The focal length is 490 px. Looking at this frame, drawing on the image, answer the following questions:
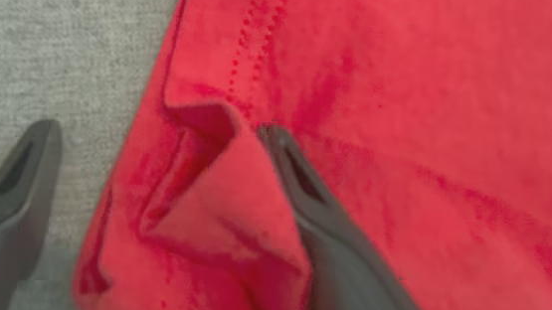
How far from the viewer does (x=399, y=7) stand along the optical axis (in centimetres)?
11.1

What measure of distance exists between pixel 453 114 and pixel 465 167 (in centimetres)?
1.1

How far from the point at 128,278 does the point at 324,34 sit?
63 mm

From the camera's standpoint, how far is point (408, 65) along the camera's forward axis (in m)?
0.111

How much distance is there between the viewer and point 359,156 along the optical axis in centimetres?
10.6

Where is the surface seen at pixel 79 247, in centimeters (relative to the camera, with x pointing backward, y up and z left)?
(-8.7, -1.8, 3.6)

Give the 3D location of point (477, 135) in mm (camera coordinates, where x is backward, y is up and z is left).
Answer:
(-116, 5, -41)

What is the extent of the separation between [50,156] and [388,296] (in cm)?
5.9

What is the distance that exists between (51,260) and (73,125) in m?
0.026

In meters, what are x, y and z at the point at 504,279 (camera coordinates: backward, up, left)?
(-0.114, -0.025, -0.045)

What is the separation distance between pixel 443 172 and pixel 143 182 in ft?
0.202

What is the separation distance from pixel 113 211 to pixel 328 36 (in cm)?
5.7

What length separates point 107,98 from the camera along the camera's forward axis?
0.093m

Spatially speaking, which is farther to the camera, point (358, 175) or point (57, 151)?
point (358, 175)

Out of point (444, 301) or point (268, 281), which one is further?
point (444, 301)

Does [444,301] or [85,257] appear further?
[444,301]

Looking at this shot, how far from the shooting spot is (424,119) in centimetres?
11.1

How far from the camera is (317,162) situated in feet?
0.338

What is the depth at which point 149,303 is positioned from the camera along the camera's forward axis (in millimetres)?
85

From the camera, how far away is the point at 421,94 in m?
0.112

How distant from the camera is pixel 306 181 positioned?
89mm
